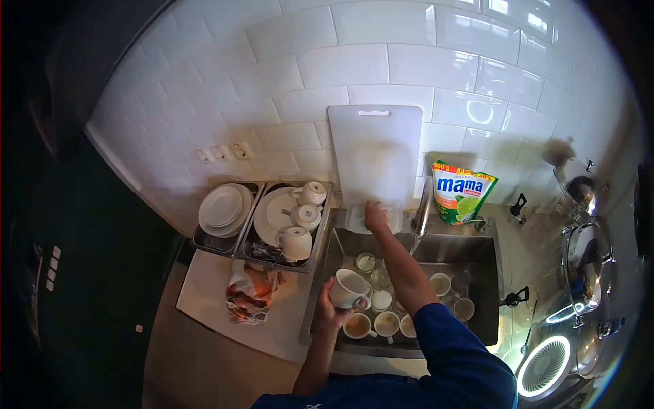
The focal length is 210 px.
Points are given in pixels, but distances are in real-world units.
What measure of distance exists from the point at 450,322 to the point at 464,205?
0.40m

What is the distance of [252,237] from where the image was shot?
0.66 m

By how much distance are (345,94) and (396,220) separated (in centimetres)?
39.9

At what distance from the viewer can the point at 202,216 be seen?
69.1 cm

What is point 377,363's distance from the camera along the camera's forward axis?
414 millimetres

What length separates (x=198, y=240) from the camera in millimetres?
716

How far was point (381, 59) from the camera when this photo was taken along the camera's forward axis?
13.57 inches

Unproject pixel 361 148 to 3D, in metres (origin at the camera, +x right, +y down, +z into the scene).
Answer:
(0.084, -0.166, 0.543)

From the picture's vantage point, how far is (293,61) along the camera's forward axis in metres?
0.38

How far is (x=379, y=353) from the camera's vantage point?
452 millimetres

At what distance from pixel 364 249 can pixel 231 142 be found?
0.66 meters

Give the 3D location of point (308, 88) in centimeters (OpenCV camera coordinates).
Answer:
(-5.3, -29.1, 44.0)

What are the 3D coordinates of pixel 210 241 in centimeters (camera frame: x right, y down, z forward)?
(-48.8, 12.6, 74.5)

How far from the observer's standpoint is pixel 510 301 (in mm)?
371

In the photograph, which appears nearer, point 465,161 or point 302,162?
point 465,161

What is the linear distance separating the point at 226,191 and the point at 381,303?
2.202 ft

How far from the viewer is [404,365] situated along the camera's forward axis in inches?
15.48

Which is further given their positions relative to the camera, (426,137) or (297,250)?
(297,250)

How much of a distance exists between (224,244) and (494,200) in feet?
3.42

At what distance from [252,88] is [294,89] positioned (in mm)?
119

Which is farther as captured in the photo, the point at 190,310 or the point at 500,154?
the point at 190,310
